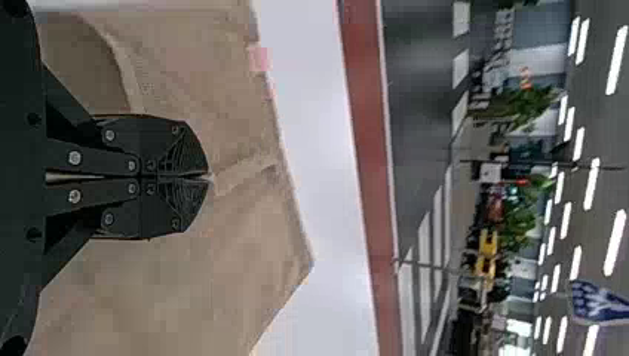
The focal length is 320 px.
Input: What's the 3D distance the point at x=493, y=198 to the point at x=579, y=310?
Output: Around 10.18 metres
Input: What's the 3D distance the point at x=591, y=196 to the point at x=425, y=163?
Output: Around 5.29 metres
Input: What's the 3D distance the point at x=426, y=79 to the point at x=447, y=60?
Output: Around 1.46 metres
